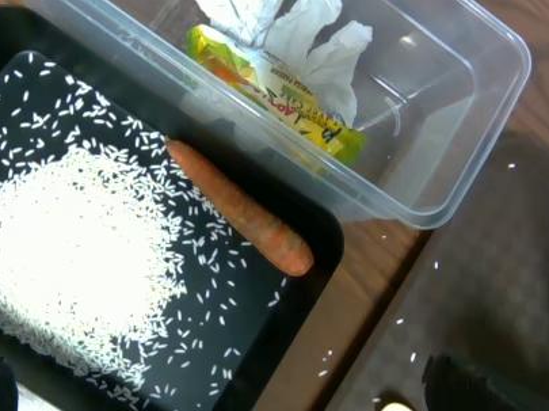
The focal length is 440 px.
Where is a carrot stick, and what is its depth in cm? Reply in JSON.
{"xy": [282, 246], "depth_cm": 29.0}
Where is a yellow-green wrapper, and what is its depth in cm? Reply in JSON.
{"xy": [246, 67], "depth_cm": 27.0}
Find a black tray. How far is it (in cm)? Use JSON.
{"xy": [7, 31], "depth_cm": 28.6}
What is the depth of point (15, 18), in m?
0.277
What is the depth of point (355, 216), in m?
0.290
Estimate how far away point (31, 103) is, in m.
0.303
